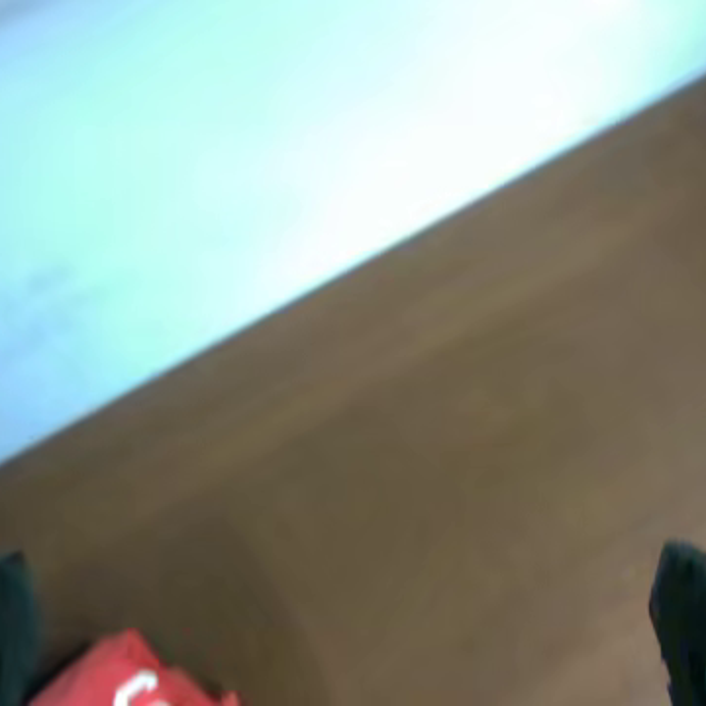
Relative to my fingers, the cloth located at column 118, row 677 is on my left.
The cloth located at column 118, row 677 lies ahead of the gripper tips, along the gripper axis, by 193 mm.
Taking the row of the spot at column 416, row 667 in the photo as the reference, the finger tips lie above it.
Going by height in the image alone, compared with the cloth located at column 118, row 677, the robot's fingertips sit higher.
